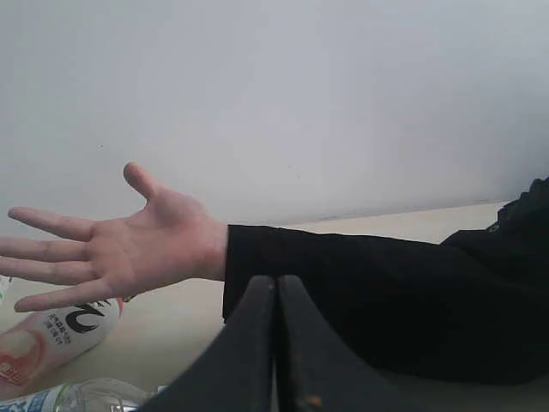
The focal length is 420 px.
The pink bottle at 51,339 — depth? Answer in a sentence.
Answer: The camera is separated from the pink bottle at 51,339 by 0.417 meters.
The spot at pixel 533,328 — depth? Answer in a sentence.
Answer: The camera is separated from the spot at pixel 533,328 by 0.316 meters.
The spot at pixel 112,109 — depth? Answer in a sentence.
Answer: The camera is separated from the spot at pixel 112,109 by 0.638 meters.
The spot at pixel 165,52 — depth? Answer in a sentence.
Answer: The camera is separated from the spot at pixel 165,52 by 0.615 meters.
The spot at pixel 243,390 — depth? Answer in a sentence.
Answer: The camera is separated from the spot at pixel 243,390 by 0.066 meters.
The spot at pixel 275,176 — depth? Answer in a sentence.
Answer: The camera is separated from the spot at pixel 275,176 by 0.708 meters.
